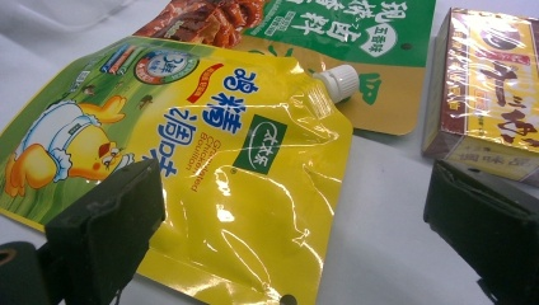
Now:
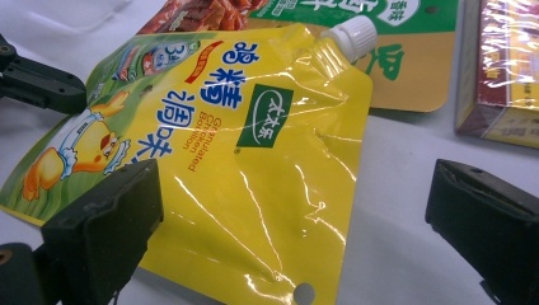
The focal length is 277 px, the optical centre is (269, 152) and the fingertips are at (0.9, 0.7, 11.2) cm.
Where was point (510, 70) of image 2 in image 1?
[468, 104]
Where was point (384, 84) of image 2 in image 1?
[363, 107]
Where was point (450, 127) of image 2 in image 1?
[418, 149]
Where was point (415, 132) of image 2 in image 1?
[388, 152]
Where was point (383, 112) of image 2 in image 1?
[361, 132]
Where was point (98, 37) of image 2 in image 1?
[90, 37]
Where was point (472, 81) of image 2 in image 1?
[437, 111]
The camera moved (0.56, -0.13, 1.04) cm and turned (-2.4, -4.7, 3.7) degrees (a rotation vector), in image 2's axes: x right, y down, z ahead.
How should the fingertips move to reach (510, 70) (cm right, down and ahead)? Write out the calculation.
In image 1: (468, 104)
Lens distortion: small
With the camera's turn undone = (468, 104) rotated by (2.4, 4.7, -3.7) degrees = (503, 74)
Shift in x = 503 − 510 = -7 px, too small to triangulate
Depth by eye ≈ 12.4 cm
Right of the camera = (x − centre x) × depth ÷ focal length = (510 − 269) × 12.4 ÷ 277 = 10.8 cm
Down from the camera = (y − centre y) × depth ÷ focal length = (70 − 152) × 12.4 ÷ 277 = -3.7 cm
Offset = (right, down, depth) − fingertips = (10.8, -3.7, 12.4) − (0.9, 0.7, 11.2) = (9.9, -4.4, 1.2) cm
Between the fingers? no
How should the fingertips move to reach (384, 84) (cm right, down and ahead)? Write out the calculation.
In image 1: (363, 107)
Lens distortion: small
With the camera's turn undone = (363, 107) rotated by (2.4, 4.7, -3.7) degrees = (386, 86)
Shift in x = 386 − 384 = 2 px, too small to triangulate
Depth by eye ≈ 15.6 cm
Right of the camera = (x − centre x) × depth ÷ focal length = (384 − 269) × 15.6 ÷ 277 = 6.5 cm
Down from the camera = (y − centre y) × depth ÷ focal length = (84 − 152) × 15.6 ÷ 277 = -3.8 cm
Offset = (right, down, depth) − fingertips = (6.5, -3.8, 15.6) − (0.9, 0.7, 11.2) = (5.6, -4.5, 4.4) cm
Between the fingers? no
